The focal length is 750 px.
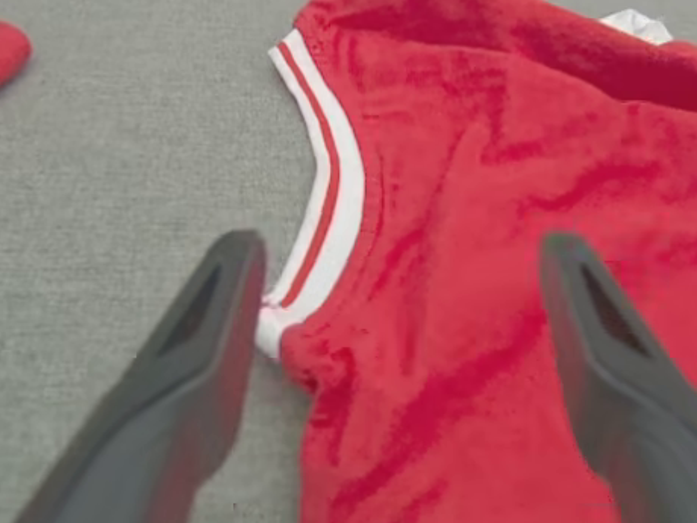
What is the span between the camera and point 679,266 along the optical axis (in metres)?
0.204

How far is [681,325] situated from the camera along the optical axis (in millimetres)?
191

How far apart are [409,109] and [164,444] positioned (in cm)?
19.7

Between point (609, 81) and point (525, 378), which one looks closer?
point (525, 378)

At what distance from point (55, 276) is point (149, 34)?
0.459 feet

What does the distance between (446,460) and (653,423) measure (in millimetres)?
94

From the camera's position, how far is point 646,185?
225mm

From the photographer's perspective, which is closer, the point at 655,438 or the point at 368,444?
the point at 655,438

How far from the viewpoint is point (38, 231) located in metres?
0.214

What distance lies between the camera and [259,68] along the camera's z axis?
28.6 cm

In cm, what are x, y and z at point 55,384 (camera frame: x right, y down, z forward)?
(-6.7, 2.8, 18.0)

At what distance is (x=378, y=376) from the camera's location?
0.557 feet

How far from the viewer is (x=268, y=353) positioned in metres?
0.184

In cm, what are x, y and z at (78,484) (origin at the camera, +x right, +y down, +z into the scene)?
(-2.5, 2.0, 7.2)

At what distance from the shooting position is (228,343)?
8.9 cm

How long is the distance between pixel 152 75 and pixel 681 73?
0.624 ft

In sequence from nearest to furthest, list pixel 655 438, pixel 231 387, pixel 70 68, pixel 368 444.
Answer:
pixel 655 438
pixel 231 387
pixel 368 444
pixel 70 68

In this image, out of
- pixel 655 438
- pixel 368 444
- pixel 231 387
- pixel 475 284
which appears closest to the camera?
pixel 655 438

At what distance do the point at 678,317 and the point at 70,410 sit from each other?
153 millimetres

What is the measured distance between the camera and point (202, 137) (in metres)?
0.249

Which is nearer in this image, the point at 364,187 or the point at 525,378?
the point at 525,378

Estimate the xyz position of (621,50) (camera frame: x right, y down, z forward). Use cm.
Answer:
(9.4, -7.2, 24.1)

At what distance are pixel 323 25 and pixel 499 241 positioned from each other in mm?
129
